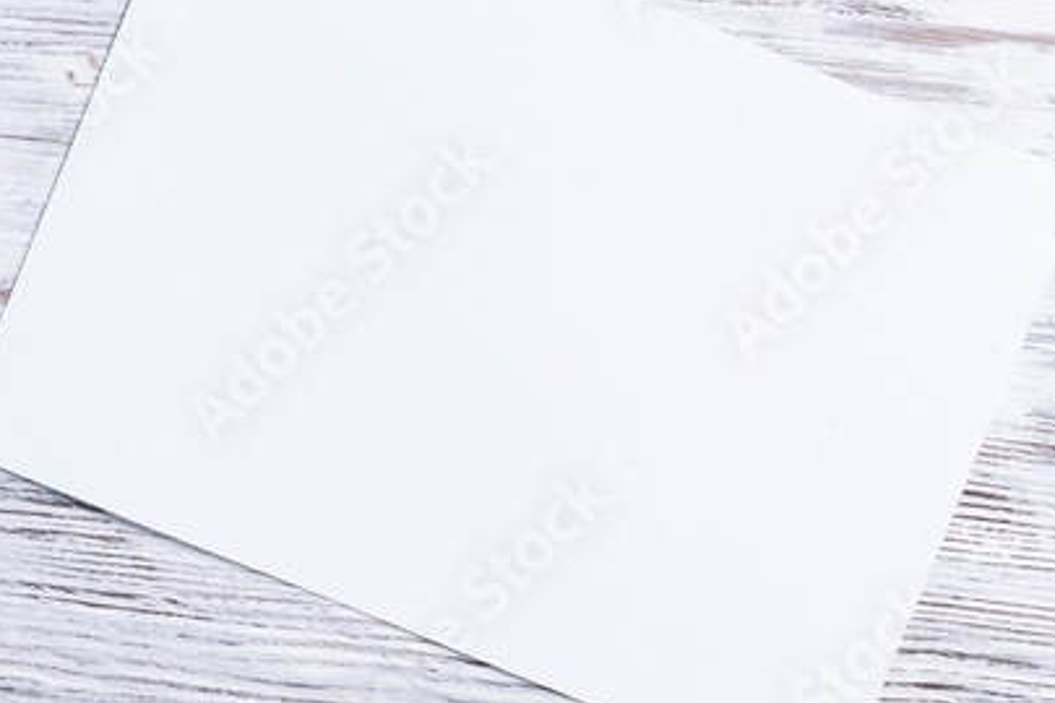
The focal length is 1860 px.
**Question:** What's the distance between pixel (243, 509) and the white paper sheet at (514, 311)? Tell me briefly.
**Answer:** Around 7.5 centimetres.

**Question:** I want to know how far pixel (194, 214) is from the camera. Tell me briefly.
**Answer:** Roughly 41.6 centimetres from the viewpoint.

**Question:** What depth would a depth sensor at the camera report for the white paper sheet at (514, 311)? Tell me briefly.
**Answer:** 42.0 centimetres, roughly.

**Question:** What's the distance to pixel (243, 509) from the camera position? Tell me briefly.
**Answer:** Close to 41.6 centimetres.

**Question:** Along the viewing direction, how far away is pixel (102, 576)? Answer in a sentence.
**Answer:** The camera is 41.5 centimetres from pixel (102, 576).

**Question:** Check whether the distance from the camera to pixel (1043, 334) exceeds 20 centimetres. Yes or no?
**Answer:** yes

